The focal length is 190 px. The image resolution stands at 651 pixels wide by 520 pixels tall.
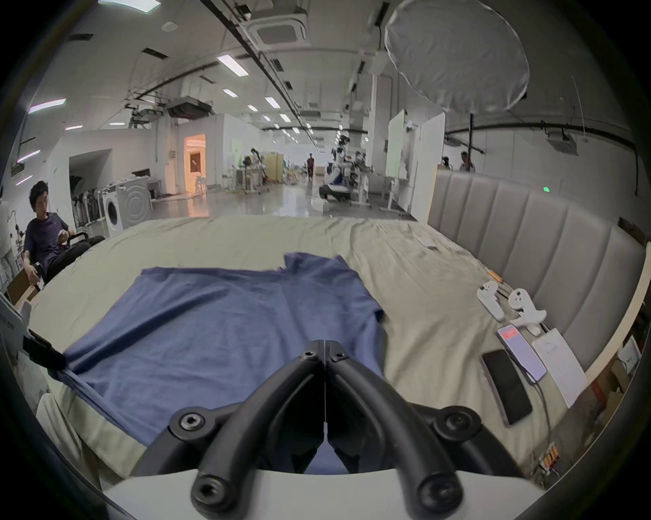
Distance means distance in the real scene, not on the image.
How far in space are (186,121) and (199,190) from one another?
319.5 centimetres

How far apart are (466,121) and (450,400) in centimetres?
940.4

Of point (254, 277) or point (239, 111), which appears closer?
point (254, 277)

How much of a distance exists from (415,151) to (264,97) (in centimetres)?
599.0

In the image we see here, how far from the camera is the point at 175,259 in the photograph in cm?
51.6

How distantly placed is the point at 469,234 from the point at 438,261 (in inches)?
10.53

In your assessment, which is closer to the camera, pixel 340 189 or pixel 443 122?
pixel 443 122

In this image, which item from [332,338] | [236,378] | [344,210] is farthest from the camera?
[344,210]

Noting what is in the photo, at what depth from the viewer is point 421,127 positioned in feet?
8.382

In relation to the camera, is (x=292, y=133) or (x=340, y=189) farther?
(x=292, y=133)

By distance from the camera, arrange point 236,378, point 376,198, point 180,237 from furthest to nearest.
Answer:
point 376,198, point 180,237, point 236,378

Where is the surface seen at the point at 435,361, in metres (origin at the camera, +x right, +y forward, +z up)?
(0.189, 0.266, -0.173)

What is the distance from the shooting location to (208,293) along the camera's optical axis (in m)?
0.376

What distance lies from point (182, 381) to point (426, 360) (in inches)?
15.47

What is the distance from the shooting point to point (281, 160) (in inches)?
252.67

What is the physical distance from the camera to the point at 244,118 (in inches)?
228.08

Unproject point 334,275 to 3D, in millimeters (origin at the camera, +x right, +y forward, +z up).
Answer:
(22, 475, -38)

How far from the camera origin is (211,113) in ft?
16.009

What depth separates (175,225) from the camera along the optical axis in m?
0.844

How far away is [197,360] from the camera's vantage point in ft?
0.776

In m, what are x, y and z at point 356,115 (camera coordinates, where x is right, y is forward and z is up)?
(1.118, 5.741, 5.357)

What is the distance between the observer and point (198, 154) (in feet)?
17.902
